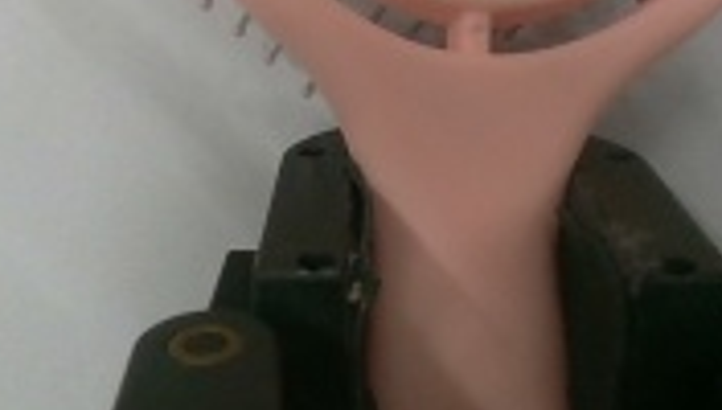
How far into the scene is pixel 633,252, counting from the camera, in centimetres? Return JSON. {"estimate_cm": 7.2}
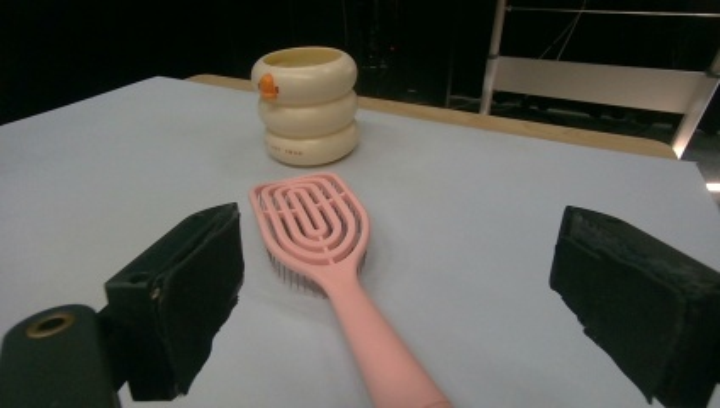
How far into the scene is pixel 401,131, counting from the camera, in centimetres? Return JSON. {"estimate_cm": 44.1}
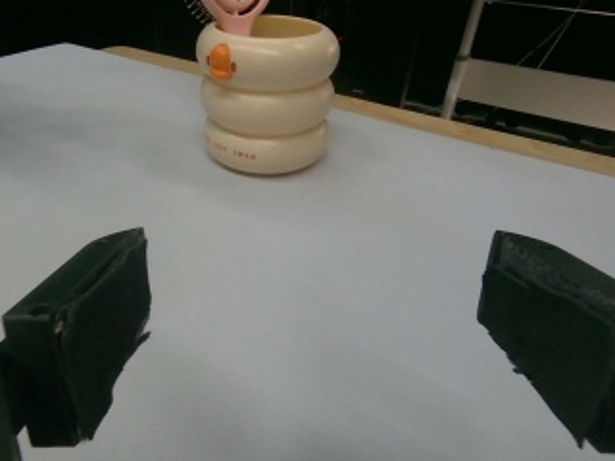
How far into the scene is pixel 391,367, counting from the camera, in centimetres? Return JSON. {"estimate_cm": 19.2}
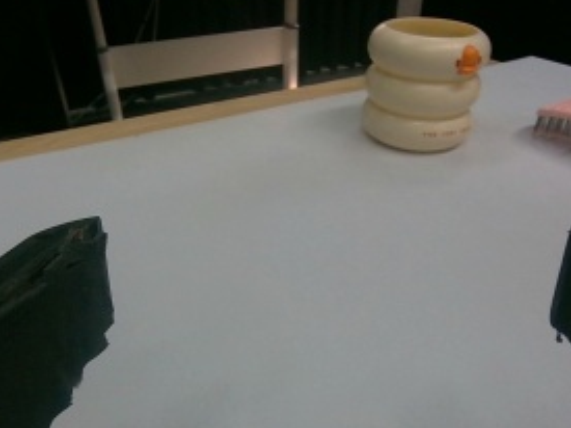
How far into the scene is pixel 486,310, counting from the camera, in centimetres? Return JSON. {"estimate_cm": 24.9}
